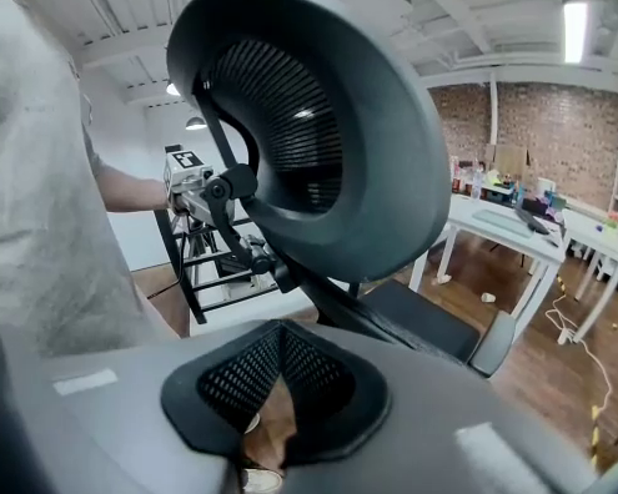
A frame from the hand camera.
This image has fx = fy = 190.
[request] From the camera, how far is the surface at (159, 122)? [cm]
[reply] 356.0 centimeters
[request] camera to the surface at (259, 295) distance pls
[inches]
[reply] 52.5 inches
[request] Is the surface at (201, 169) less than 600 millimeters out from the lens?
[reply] yep
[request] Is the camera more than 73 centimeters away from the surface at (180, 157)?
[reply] nope
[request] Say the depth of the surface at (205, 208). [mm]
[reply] 283 millimeters
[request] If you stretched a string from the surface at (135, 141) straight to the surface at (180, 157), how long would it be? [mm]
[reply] 5174 millimeters
